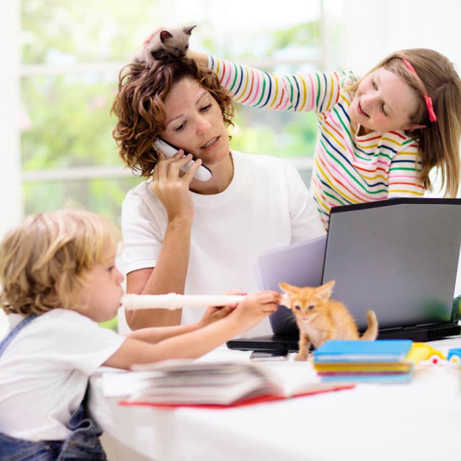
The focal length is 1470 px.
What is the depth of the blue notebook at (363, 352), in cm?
210.7
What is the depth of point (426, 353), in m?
2.231
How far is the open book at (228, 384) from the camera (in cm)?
207.4
